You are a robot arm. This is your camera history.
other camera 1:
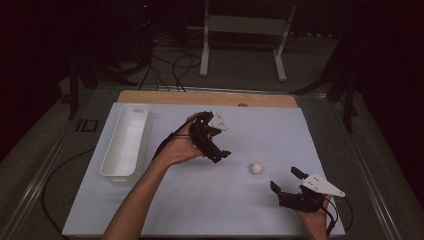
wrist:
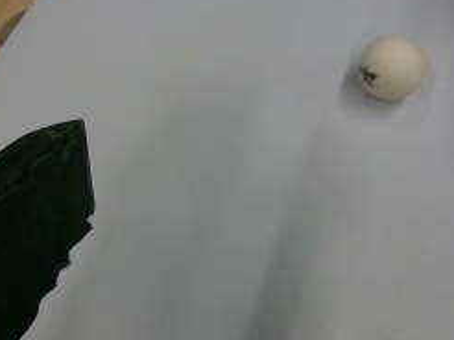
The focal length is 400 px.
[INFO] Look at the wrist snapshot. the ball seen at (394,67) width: 3.9 centimeters
